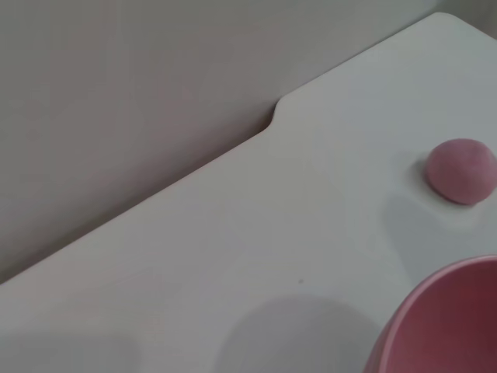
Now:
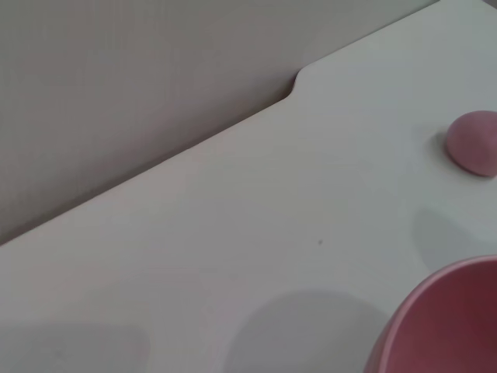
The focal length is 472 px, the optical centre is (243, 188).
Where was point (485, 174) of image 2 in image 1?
[467, 202]
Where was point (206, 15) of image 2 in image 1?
[179, 58]
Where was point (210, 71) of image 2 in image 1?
[186, 109]
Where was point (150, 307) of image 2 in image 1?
[126, 359]
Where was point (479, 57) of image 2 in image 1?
[459, 79]
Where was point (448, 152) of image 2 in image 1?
[429, 180]
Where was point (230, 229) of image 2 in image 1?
[209, 271]
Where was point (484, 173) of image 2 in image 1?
[466, 202]
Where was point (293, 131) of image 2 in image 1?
[272, 164]
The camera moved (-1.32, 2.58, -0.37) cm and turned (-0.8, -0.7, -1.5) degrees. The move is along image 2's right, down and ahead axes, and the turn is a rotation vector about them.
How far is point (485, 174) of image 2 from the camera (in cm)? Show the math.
Same point in image 1: (467, 202)
Lens distortion: small
Corrected for the turn = (467, 202) rotated by (0.8, 0.7, 1.5) degrees = (474, 201)
Disparity in y = 201 - 174 = 27 px
Pixels from centre = 201 - 188 = 13 px
Depth = (focal length * move down - pixels from centre * move ahead) / disparity = (472 * 2.58 - 13 * (-0.37)) / 27 = (1217.76 - (-4.81)) / 27 = 1222.57 / 27 = 45.3 cm
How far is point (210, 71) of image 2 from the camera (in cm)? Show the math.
Same point in image 1: (186, 109)
Lens distortion: small
Corrected for the turn = (186, 109) rotated by (0.8, 0.7, 1.5) degrees = (194, 101)
Disparity in y = 101 - 71 = 30 px
Pixels from centre = 101 - 188 = -87 px
Depth = (focal length * move down - pixels from centre * move ahead) / disparity = (472 * 2.58 - (-87) * (-0.37)) / 30 = (1217.76 - 32.19) / 30 = 1185.57 / 30 = 39.5 cm
